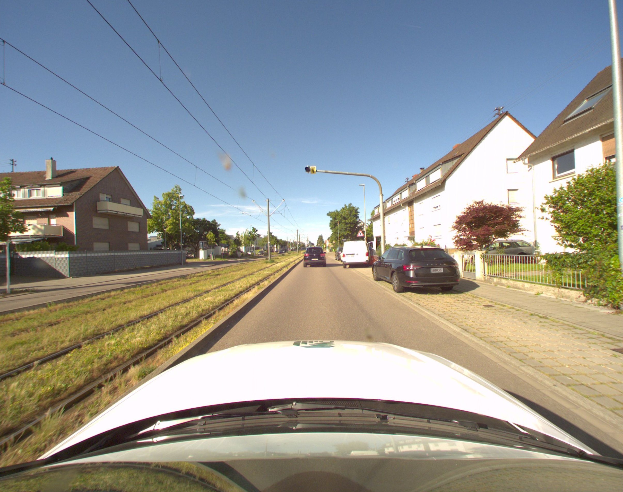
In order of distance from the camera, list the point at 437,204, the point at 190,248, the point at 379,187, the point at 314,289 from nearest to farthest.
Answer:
the point at 314,289
the point at 379,187
the point at 437,204
the point at 190,248

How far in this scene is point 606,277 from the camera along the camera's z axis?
5.01 metres

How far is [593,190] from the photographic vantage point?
222 inches

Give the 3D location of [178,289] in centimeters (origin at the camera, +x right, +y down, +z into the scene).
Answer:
(-533, 173, 998)

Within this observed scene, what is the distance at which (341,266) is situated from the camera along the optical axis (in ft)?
64.2

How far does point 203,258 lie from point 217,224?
12462 millimetres

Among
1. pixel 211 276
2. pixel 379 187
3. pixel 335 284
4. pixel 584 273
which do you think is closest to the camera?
pixel 584 273

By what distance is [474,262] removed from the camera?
9.72 m

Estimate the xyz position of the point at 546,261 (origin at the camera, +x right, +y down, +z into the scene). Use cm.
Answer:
(619, 41, 662)

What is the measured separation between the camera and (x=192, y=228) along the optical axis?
4759 centimetres

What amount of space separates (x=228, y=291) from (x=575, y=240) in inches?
387

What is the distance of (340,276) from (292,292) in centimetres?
512

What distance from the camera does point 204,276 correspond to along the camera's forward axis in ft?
50.0

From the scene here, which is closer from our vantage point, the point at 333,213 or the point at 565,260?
the point at 565,260

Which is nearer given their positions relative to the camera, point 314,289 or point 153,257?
point 314,289

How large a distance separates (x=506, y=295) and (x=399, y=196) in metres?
30.9

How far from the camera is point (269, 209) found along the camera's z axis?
28.2 meters

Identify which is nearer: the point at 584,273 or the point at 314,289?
the point at 584,273

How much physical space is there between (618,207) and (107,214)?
37267mm

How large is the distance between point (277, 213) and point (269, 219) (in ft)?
3.79

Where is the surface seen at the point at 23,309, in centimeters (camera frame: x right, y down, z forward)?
(-827, 181, 713)

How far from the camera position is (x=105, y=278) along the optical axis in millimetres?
16569

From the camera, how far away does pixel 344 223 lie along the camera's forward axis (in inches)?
2431
